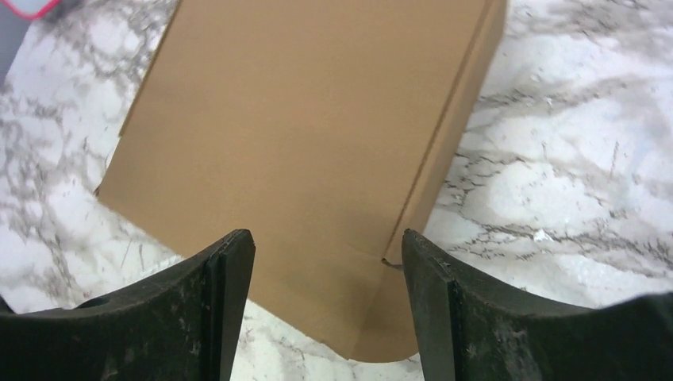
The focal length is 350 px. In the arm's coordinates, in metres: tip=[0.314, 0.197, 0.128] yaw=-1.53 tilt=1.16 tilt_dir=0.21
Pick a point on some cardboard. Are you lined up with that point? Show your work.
Cardboard: at (300, 113)
Going straight down, the gripper lands at: (364, 246)
Error right in the picture ≈ -0.039 m
Error up in the picture ≈ 0.090 m
Picture right, in the arm's axes = (cos(yaw), sin(yaw)) = (cos(-1.53), sin(-1.53)) = (0.041, -0.999)
Picture up, in the arm's axes = (-sin(yaw), cos(yaw)) = (0.999, 0.041)
Move = error right × picture right + error up × picture up = -0.039 × (0.041, -0.999) + 0.090 × (0.999, 0.041) = (0.088, 0.043) m
Target = tip + move = (0.314, 0.197) + (0.088, 0.043) = (0.402, 0.240) m
Distance to move = √(0.088² + 0.043²) = 0.098 m
Lined up (within 0.02 m)? 0.098 ≥ 0.02, so no
